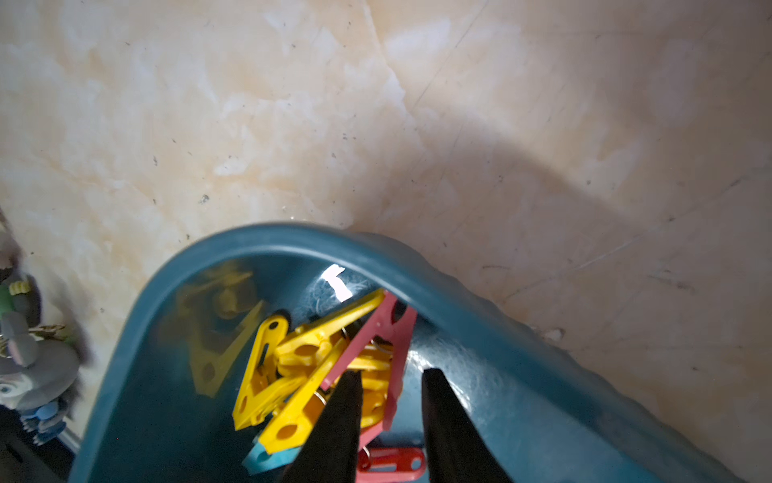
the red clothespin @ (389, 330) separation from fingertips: 2 cm
